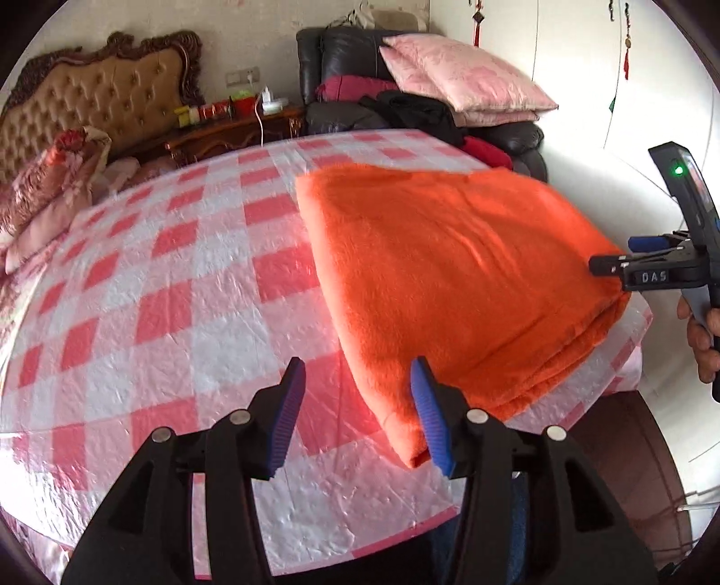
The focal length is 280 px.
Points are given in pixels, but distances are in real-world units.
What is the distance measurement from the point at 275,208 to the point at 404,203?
146mm

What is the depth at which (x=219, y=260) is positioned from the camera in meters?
0.226

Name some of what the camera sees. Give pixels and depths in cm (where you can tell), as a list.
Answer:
- headboard [90,99]
- pink-checked bed cover [180,293]: 19.9 cm
- orange fleece pants [455,279]: 16.9 cm

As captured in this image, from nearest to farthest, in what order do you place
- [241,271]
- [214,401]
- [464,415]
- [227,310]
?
1. [464,415]
2. [214,401]
3. [227,310]
4. [241,271]

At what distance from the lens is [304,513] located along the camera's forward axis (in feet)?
0.336

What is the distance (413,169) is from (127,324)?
0.398 m

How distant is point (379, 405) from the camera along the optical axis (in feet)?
0.410

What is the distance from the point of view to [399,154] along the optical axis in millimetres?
409

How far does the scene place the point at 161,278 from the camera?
21.4 centimetres

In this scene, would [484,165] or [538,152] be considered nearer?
[484,165]

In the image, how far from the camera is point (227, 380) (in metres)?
0.150

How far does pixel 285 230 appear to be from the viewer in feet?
0.837

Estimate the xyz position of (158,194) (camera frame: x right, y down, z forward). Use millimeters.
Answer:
(-348, -178, 364)

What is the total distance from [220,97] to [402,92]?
959mm

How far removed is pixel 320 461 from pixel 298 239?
0.607ft

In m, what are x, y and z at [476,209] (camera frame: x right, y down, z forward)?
(0.109, -0.080, 0.230)

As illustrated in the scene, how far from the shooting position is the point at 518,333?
0.474ft

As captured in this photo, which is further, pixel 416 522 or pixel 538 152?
pixel 538 152
